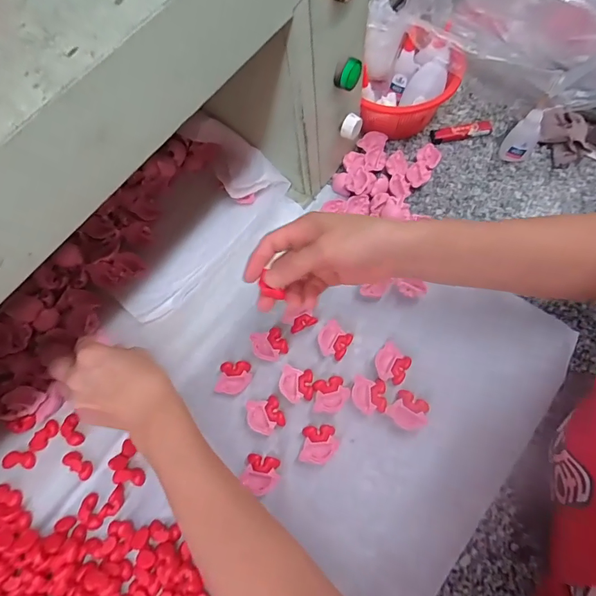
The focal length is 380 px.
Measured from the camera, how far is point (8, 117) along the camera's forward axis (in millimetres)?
166

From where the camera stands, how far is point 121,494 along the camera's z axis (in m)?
0.370

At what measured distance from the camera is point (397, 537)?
337 millimetres

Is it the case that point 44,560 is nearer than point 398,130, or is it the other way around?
point 44,560

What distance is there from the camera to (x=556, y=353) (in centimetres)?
38.4

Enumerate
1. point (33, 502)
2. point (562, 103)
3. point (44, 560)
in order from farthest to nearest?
point (562, 103), point (33, 502), point (44, 560)

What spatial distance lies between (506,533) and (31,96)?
455 mm

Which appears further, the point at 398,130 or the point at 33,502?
the point at 398,130

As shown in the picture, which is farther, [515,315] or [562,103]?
[562,103]

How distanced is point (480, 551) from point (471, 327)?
0.658 feet

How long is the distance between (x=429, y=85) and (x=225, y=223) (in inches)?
12.34

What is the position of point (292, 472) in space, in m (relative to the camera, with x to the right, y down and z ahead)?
(-0.006, 0.166, 0.365)

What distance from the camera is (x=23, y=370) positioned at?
0.392 meters

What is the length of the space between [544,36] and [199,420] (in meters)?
0.607

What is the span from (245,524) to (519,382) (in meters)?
0.288

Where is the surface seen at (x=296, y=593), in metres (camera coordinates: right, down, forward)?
(-0.001, 0.192, 0.249)

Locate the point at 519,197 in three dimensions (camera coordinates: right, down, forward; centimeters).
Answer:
(26.8, -12.2, 45.9)

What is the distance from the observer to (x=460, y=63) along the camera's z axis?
1.443 feet

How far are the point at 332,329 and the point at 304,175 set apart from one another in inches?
6.98

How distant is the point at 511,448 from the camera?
1.186 ft

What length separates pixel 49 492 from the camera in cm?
37.5

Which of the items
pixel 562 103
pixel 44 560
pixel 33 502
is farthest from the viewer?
pixel 562 103

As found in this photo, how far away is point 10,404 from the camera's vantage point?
14.75 inches
